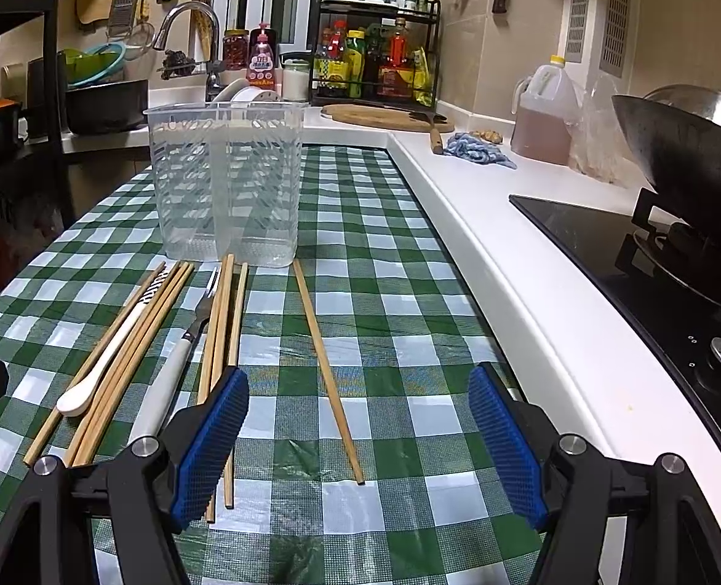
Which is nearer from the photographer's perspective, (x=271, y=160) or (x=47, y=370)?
(x=47, y=370)

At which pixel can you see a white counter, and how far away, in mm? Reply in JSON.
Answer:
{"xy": [488, 219], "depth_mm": 373}

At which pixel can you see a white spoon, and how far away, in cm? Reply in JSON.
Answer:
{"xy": [103, 361], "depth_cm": 22.1}

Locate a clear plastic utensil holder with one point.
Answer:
(226, 185)

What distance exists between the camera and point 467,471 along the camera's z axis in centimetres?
19.4

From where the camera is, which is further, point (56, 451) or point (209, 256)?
point (209, 256)

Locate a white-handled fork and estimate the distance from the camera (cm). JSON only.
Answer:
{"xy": [174, 367], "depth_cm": 22.5}

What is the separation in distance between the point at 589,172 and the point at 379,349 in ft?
2.349

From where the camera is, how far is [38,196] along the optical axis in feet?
2.264

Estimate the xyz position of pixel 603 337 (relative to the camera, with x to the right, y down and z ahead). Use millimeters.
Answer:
(166, 32, 218)

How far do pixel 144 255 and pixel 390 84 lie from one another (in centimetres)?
98.1

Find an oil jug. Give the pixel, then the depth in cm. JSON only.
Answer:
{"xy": [543, 115], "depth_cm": 67.4}

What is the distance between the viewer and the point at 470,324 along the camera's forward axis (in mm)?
310

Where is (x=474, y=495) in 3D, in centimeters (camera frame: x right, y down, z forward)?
(6.3, 11.3, 18.1)

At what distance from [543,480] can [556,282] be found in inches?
9.55

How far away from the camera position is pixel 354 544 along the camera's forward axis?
0.155 m

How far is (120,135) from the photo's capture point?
2.226 feet

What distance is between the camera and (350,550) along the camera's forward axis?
152 mm

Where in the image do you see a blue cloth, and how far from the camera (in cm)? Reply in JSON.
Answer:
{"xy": [478, 152], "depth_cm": 59.9}

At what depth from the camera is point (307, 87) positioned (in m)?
1.122

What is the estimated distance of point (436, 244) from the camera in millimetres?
433

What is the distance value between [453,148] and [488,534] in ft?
1.994

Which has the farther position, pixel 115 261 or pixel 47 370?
pixel 115 261
